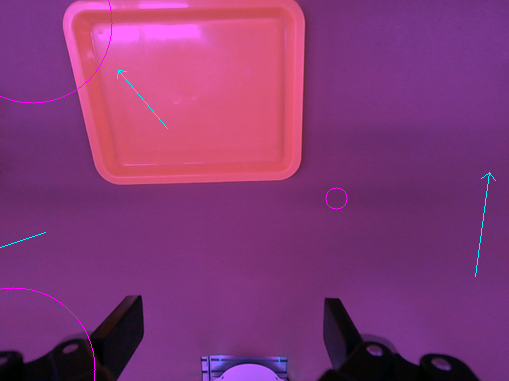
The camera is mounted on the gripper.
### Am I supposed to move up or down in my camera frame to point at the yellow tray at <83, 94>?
Camera frame says up.

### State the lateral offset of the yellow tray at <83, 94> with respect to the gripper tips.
Something like 244 millimeters to the left.

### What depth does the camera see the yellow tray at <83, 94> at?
It's about 453 millimeters away.

